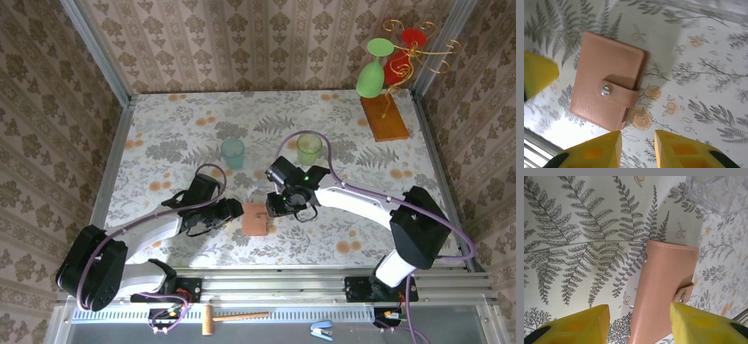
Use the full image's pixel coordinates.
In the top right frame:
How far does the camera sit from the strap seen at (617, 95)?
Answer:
Depth: 15.0 centimetres.
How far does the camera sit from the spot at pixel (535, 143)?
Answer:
Depth: 24.7 centimetres.
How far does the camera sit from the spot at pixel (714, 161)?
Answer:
Depth: 5.5 centimetres.
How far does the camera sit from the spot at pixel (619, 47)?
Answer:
Depth: 14.3 centimetres.
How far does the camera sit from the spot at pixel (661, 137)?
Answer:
Depth: 7.8 centimetres.
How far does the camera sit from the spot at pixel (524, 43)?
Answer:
Depth: 20.7 centimetres.
